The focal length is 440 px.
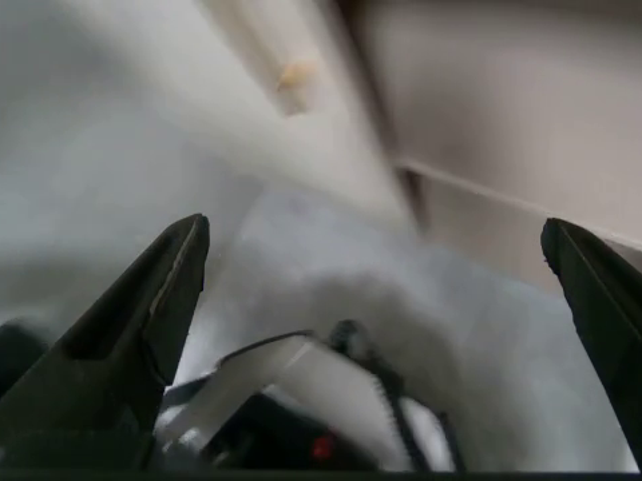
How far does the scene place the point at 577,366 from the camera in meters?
0.68

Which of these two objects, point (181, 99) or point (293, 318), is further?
point (293, 318)

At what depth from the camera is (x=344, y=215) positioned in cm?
94.5

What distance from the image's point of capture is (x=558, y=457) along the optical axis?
668 mm

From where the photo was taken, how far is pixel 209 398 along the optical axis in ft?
2.83

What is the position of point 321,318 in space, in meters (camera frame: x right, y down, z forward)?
(0.004, 0.167, 0.934)

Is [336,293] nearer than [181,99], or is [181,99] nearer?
[181,99]

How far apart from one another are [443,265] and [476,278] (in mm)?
67

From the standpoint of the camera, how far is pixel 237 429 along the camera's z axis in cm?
83.6

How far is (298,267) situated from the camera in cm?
97.9

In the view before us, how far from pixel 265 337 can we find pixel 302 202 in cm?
31.4

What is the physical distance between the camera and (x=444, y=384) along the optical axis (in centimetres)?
78.0

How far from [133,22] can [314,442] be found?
2.330ft

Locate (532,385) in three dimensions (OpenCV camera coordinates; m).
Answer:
(0.353, 0.242, 0.706)

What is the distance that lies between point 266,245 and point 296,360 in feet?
0.93

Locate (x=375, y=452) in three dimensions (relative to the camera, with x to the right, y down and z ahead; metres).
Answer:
(0.097, 0.373, 0.764)

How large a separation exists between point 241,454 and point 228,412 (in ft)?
0.27

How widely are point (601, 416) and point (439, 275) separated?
0.34 meters

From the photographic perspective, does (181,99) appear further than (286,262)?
No

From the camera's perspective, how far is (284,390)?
2.804ft

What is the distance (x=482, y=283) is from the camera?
2.589 ft
